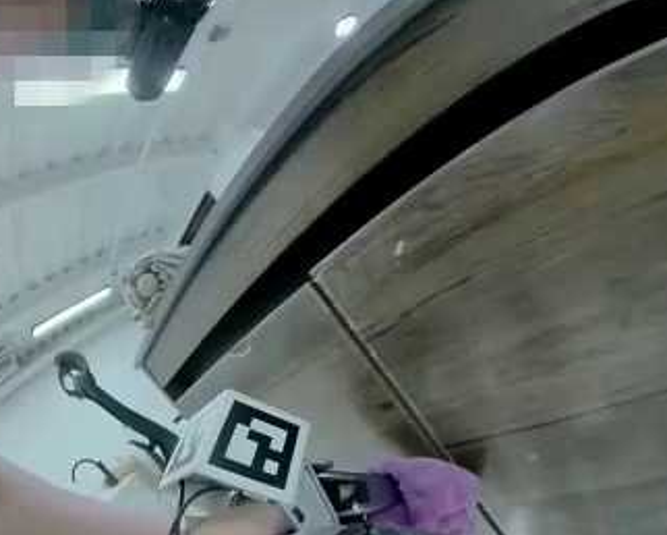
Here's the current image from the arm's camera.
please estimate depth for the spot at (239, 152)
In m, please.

3.575 meters from the camera.

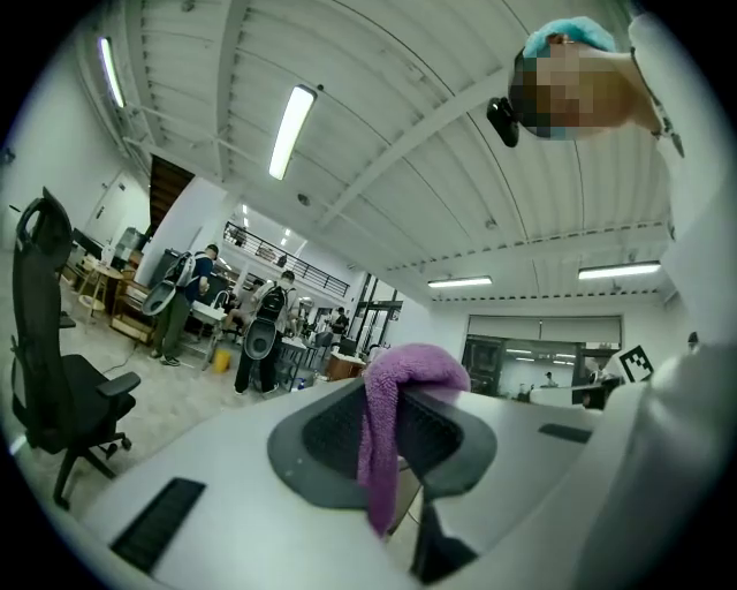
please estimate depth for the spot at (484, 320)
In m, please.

3.837 meters from the camera.

